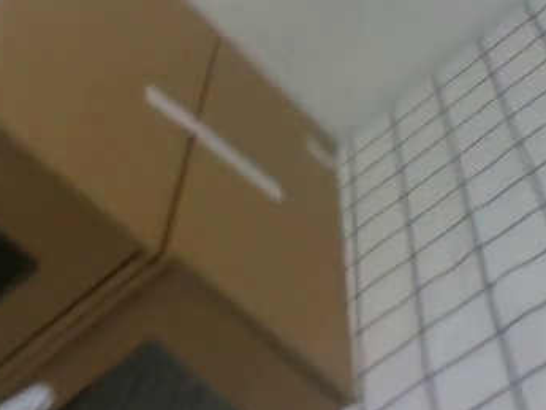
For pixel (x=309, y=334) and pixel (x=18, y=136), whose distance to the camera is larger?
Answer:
pixel (x=309, y=334)
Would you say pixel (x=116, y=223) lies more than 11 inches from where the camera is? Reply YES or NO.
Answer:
YES
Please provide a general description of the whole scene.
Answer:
The view is tilted and shows brown, box-like forms with flat faces on the left, marked by pale strips and dark patches. On the right is a white surface crossed by a grid of dark lines. A plain pale area fills the top of the view between them.
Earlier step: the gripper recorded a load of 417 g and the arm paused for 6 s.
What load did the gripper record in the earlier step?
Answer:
The gripper recorded a load of 417 g.
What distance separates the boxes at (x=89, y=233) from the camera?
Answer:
17.7 inches
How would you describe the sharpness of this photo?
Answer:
The photo is noticeably soft and blurry.
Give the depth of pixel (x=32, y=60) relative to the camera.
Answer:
18.9 inches
